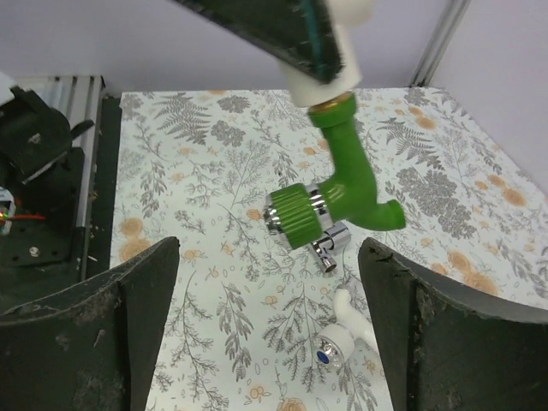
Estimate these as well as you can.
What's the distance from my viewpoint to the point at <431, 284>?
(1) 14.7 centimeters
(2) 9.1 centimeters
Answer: (2) 9.1 centimeters
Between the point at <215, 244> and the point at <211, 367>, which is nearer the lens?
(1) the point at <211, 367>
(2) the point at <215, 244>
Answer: (1) the point at <211, 367>
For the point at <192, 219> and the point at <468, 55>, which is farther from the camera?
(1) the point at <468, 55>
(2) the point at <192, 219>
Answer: (1) the point at <468, 55>
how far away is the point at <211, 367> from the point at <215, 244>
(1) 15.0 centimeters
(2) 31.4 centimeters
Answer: (1) 15.0 centimeters
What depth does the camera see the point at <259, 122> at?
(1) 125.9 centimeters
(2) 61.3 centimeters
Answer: (2) 61.3 centimeters
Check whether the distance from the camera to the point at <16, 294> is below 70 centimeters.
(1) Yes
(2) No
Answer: (1) Yes
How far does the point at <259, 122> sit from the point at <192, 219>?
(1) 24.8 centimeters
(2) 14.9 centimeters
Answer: (1) 24.8 centimeters
